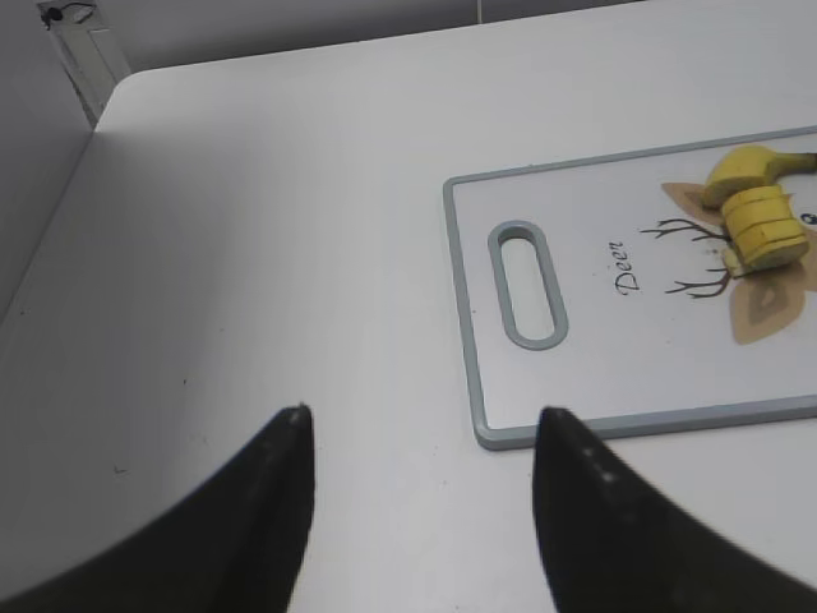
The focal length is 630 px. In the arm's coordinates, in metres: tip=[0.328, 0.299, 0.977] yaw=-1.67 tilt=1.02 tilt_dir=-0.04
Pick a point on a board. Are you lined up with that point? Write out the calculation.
Board: at (511, 423)
Where the gripper would land if it went straight down: below the image
Gap right in the image: about 0.033 m
Gap up in the image: about 0.109 m
Image right, in the arm's axes = (cos(yaw), sin(yaw)) = (cos(-1.67), sin(-1.67)) = (-0.099, -0.995)
Image up, in the arm's axes = (-sin(yaw), cos(yaw)) = (0.995, -0.099)
Move = gap right * image right + gap up * image up = 0.033 * (-0.099, -0.995) + 0.109 * (0.995, -0.099) = (0.105, -0.044) m
New position = tip + move = (0.328, 0.299) + (0.105, -0.044) = (0.433, 0.255) m
Length of the move = sqrt(0.105^2 + (-0.044)^2) = 0.114 m
Lined up (within 0.02 m)? 0.114 >= 0.02, so no
